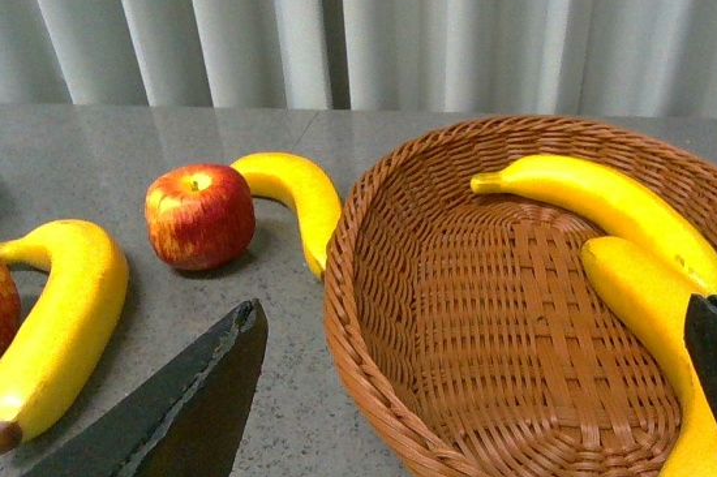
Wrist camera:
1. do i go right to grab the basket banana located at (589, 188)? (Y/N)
Y.
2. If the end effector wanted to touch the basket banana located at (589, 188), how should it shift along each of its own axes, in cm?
The fingertips will meet the basket banana located at (589, 188) after a gripper-frame move of 11 cm right, 11 cm down and 25 cm forward.
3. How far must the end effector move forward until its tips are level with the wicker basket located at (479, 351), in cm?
The wicker basket located at (479, 351) is 13 cm ahead.
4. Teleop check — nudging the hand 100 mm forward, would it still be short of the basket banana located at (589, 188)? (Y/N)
Y.
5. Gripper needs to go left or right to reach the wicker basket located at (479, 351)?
It's right for the wicker basket located at (479, 351).
